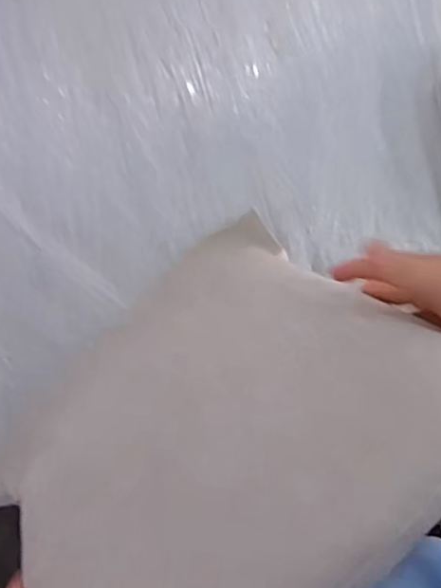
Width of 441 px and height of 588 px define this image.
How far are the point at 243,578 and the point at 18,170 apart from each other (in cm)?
55.9

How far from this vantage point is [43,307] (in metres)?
0.702

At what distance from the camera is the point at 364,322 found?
0.473 metres

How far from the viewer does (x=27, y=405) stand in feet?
2.300

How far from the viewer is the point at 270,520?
382mm

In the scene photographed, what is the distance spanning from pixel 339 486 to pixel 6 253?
516 mm

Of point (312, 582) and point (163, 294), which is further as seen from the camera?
point (163, 294)

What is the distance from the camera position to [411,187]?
0.727m

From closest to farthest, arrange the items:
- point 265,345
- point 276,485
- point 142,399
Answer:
point 276,485 < point 265,345 < point 142,399

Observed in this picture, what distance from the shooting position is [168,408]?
537 millimetres

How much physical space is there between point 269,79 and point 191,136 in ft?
0.395

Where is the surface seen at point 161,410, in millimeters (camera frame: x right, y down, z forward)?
(-58, 114, 542)

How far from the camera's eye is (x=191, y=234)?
73.1cm

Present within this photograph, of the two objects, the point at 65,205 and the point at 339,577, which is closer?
the point at 339,577

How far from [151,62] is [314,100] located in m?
0.212

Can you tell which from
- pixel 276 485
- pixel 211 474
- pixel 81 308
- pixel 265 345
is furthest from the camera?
pixel 81 308

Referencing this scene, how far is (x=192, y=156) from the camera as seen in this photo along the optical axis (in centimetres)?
73.1

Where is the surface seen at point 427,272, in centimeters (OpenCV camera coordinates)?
(14.7, -1.4, 41.4)

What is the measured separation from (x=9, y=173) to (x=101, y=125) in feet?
0.430

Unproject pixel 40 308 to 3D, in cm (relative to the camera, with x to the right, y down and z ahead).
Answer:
(-23.0, 1.9, 70.2)

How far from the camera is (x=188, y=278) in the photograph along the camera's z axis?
705 millimetres

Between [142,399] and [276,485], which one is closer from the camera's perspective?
[276,485]

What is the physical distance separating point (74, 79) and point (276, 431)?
1.758ft
